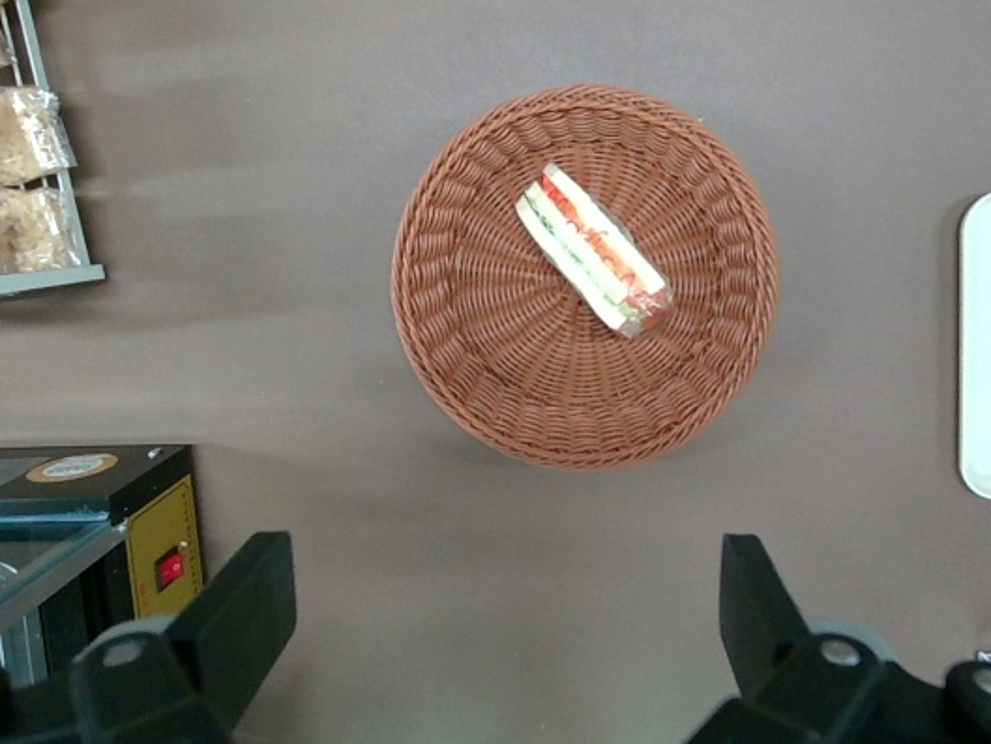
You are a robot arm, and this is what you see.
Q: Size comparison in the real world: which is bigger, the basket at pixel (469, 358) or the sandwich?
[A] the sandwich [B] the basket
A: [B] the basket
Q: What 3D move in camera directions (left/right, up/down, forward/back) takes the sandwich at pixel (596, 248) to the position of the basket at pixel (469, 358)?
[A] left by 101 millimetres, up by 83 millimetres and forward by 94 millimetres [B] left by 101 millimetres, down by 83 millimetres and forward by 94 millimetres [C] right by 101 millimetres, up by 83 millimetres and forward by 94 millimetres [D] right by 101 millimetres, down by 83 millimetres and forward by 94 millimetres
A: [B] left by 101 millimetres, down by 83 millimetres and forward by 94 millimetres
